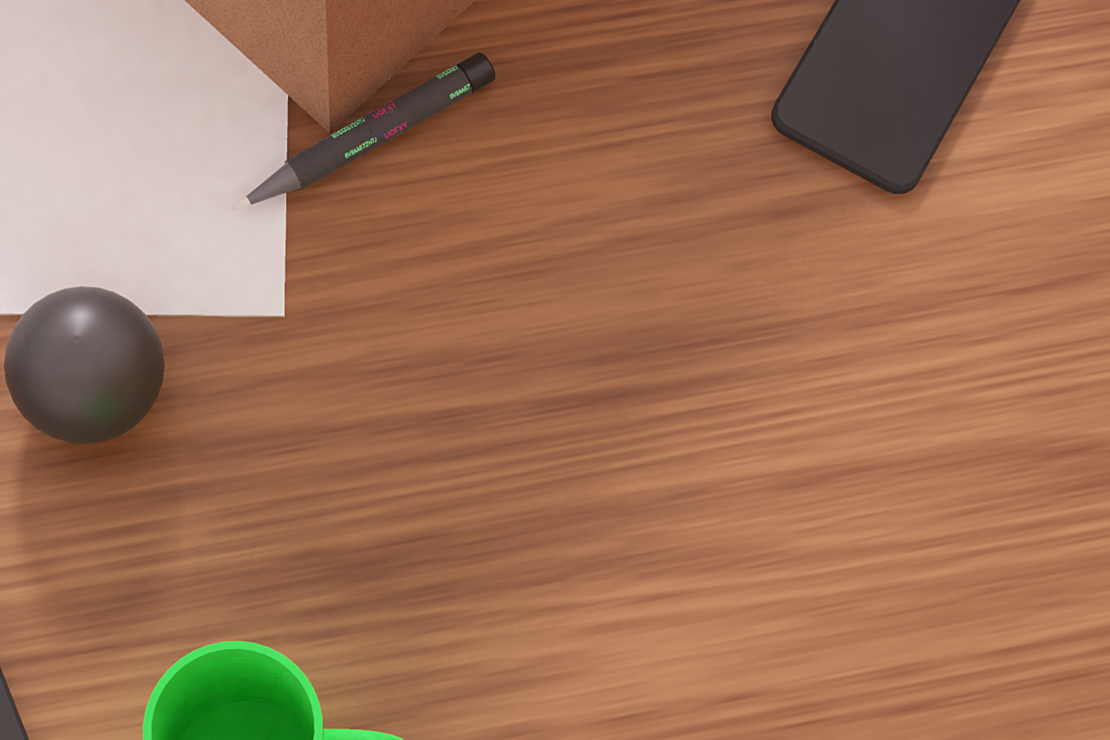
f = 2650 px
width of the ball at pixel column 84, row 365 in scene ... 6.5 centimeters
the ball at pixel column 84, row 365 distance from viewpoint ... 108.8 centimeters
